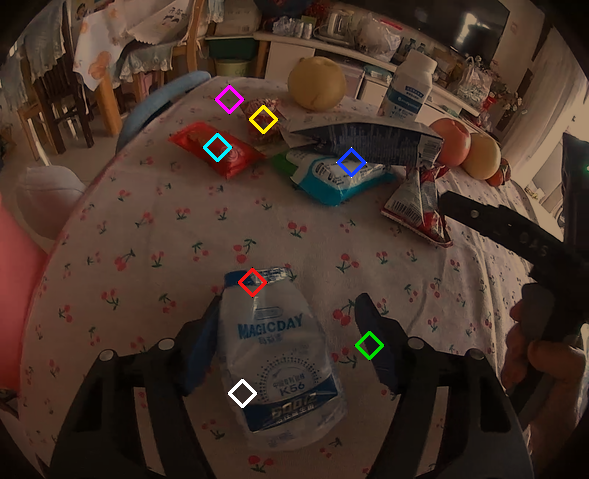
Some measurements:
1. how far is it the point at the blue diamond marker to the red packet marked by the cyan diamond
Around 10.8 cm.
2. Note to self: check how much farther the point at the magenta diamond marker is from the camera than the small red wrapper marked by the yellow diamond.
6.2 cm, approximately.
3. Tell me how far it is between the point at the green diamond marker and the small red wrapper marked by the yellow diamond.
Roughly 21.1 cm in a straight line.
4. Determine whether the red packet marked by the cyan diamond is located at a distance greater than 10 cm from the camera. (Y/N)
Y
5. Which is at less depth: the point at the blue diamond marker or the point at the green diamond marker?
The point at the green diamond marker, by the look of it.
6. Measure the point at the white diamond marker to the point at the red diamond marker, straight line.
Looks like 5.2 cm.
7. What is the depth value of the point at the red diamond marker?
It's roughly 10.5 cm from the lens.
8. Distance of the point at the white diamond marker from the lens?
Somewhere near 7.3 cm.
